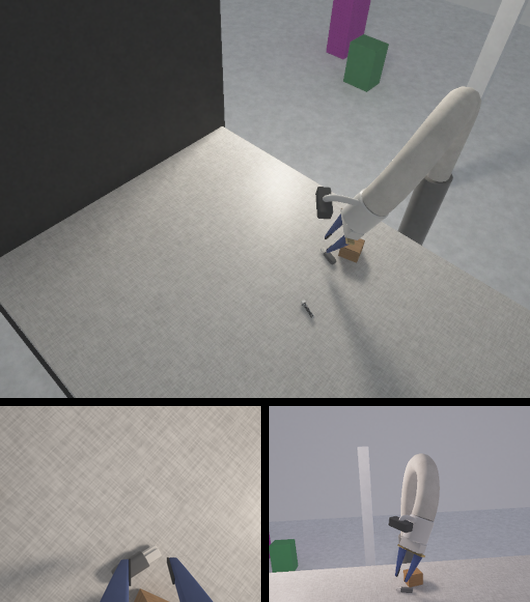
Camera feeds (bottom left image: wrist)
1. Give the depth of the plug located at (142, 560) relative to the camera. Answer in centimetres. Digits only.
19.9
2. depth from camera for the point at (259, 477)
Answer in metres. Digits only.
0.236
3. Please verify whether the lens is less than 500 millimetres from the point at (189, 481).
yep
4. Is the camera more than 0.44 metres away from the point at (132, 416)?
nope
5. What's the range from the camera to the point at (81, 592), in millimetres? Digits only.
202
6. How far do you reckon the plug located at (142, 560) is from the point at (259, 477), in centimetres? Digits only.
16.0
